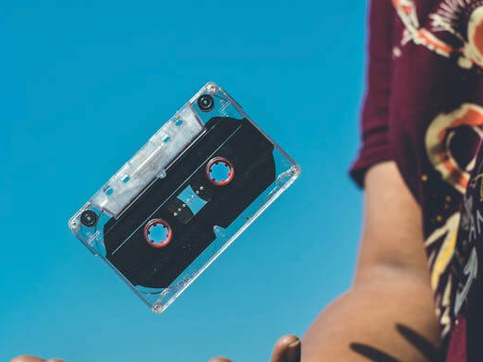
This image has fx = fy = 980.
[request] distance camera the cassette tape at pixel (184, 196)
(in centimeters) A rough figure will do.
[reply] Roughly 49 cm.
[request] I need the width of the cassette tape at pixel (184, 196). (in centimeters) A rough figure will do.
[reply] It's about 10 cm across.
